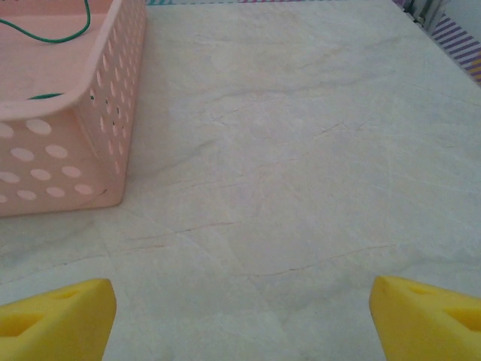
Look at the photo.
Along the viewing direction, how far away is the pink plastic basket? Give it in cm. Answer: 11.0cm
